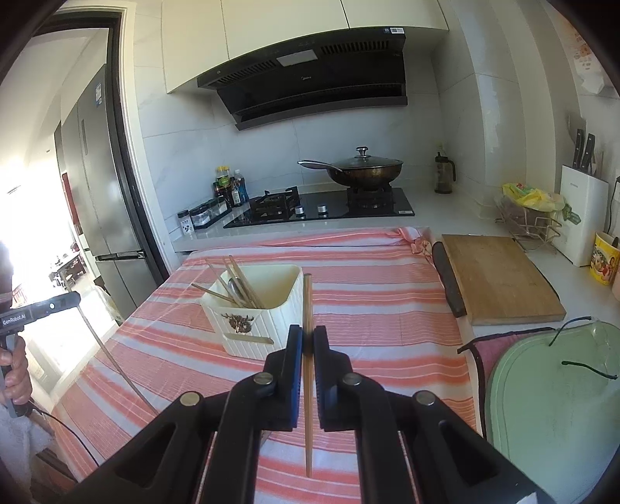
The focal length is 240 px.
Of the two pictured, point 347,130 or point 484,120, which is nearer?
point 484,120

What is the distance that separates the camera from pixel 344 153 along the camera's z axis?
43.87 inches

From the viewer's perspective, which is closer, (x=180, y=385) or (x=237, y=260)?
(x=180, y=385)

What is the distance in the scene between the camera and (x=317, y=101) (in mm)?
925

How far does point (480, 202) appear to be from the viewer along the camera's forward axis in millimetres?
637

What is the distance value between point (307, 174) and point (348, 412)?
4.210ft

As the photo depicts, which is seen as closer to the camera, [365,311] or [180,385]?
[180,385]

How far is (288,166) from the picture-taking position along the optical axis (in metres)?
1.23

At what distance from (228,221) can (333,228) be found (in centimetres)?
54.8

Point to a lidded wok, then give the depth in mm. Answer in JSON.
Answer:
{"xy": [364, 171], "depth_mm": 771}

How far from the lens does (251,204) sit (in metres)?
1.02

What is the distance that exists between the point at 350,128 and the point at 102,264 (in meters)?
1.80

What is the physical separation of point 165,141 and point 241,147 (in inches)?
18.89

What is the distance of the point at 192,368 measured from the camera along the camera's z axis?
1.292 ft

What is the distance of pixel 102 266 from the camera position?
123.3cm

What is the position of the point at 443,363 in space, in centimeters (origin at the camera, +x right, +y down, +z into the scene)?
(21.3, 14.8, 30.4)

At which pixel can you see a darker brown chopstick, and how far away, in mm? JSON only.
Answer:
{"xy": [308, 388], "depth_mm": 115}

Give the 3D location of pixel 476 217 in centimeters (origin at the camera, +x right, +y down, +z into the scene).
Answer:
(58.0, -17.2, 64.9)

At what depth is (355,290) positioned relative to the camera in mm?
526
